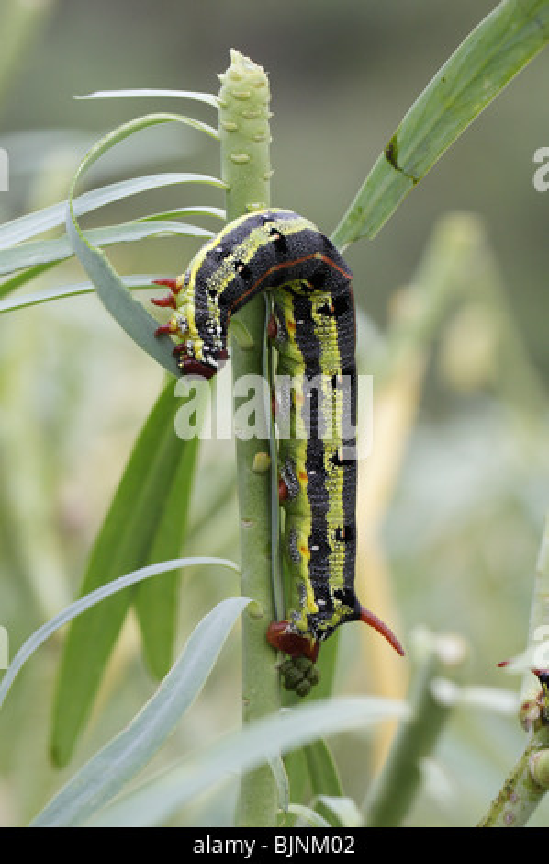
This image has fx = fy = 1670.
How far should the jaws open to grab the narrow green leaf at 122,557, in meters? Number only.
0.007

